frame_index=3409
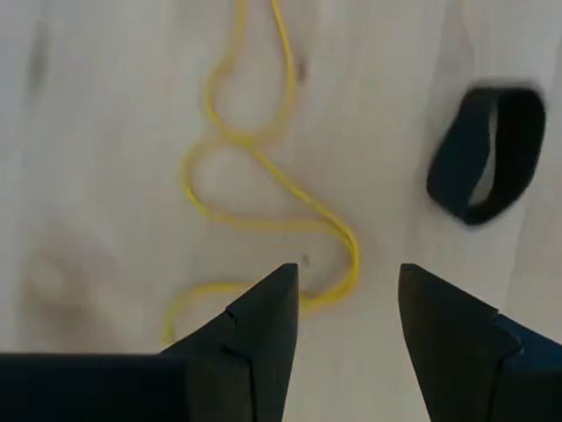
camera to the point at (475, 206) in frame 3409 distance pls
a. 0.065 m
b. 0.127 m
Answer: b
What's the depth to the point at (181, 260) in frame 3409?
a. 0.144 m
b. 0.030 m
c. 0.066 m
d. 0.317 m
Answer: a
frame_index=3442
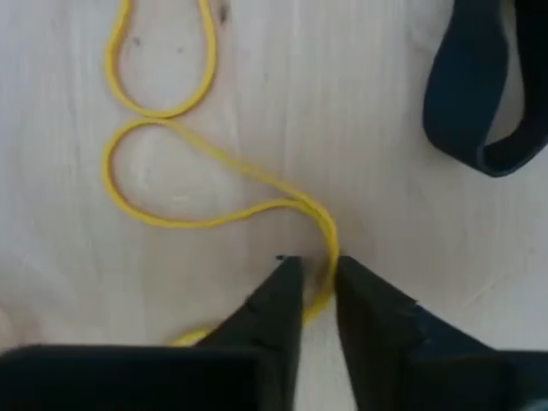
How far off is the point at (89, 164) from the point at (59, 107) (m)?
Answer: 0.016 m
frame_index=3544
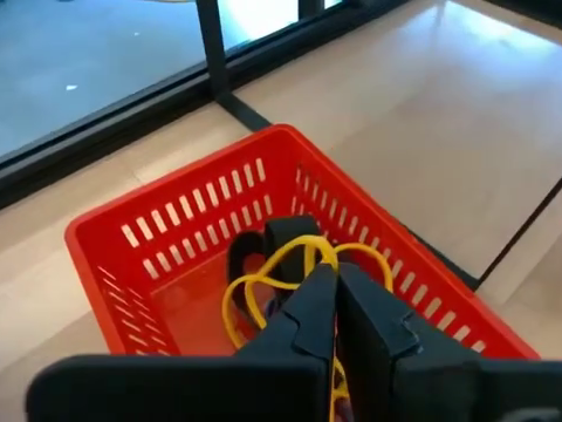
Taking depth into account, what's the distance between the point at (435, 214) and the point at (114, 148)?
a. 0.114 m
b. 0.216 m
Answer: b
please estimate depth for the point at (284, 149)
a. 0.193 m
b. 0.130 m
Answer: a
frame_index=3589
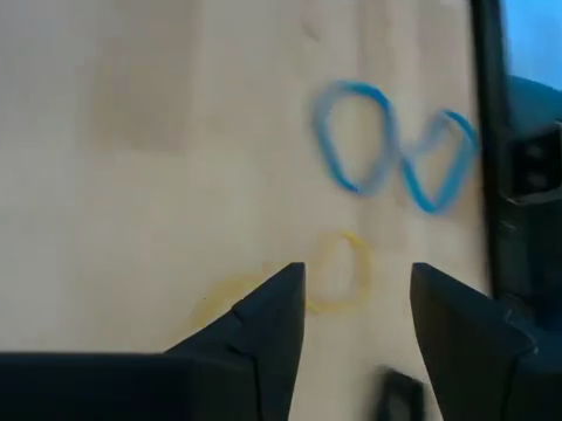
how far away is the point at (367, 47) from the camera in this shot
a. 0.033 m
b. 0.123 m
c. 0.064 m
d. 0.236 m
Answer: d
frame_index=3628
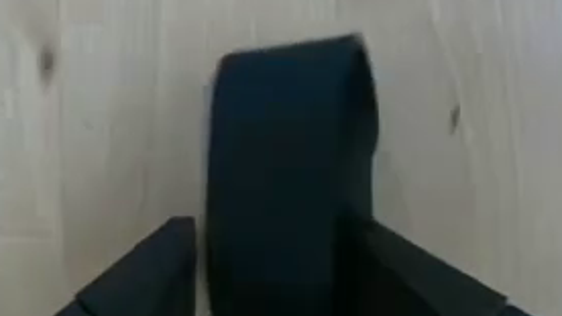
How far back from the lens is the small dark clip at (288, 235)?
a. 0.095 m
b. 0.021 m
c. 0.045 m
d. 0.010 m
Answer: a
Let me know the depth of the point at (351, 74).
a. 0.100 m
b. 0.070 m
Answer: a
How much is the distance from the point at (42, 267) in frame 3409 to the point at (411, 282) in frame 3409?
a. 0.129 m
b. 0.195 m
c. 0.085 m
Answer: a
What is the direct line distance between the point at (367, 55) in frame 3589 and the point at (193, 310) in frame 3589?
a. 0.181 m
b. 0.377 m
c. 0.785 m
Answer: a
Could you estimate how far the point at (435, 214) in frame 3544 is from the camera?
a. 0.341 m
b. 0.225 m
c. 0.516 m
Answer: b
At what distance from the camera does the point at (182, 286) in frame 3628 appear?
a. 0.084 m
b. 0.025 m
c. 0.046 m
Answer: a
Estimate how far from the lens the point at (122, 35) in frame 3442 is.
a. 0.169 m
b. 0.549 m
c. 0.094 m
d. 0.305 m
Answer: c
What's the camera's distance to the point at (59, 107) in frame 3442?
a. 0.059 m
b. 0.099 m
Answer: b
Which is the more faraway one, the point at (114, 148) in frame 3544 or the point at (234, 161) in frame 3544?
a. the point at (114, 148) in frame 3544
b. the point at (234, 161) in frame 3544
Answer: a
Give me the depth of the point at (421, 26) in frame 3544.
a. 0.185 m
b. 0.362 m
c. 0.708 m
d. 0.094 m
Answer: b
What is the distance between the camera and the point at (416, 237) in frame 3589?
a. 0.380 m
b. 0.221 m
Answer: b
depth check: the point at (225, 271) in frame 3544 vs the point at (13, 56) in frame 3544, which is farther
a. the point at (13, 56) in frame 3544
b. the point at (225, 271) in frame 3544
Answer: a
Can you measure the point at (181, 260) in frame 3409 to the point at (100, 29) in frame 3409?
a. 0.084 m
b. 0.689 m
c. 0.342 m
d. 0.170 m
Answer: a
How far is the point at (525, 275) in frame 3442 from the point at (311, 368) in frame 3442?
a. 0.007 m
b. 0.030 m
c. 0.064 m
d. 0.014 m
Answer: c
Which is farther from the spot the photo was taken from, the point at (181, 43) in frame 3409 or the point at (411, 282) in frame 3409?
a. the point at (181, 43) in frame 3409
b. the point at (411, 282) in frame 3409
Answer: a
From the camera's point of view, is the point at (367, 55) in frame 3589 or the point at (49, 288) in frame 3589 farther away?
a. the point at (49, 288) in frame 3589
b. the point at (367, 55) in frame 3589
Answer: b
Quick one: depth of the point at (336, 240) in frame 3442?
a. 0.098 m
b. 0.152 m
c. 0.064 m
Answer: a
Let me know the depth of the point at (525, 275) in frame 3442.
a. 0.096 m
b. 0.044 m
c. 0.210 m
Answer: a
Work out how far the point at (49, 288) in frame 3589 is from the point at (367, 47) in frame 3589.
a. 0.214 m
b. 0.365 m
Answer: a
